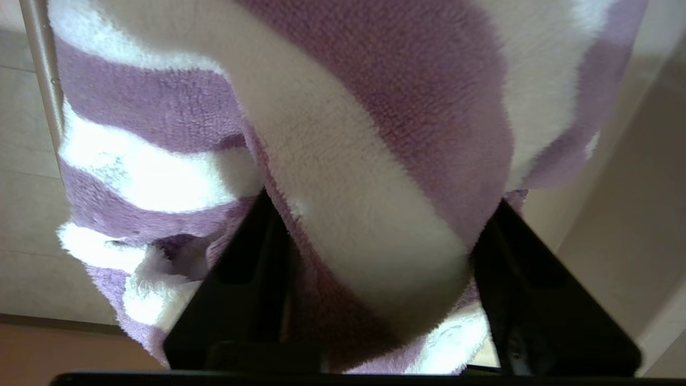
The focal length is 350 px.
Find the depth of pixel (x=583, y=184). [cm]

Estimated at 16.4 centimeters.

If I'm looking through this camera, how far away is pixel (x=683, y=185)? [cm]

It's about 12.7 centimeters away.

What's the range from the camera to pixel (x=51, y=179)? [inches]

Its depth is about 45.9 inches.

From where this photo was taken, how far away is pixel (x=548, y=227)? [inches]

It's about 6.9 inches away.

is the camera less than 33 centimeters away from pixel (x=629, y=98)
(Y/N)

Y

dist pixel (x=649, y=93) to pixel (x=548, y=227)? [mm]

About 70 millimeters.

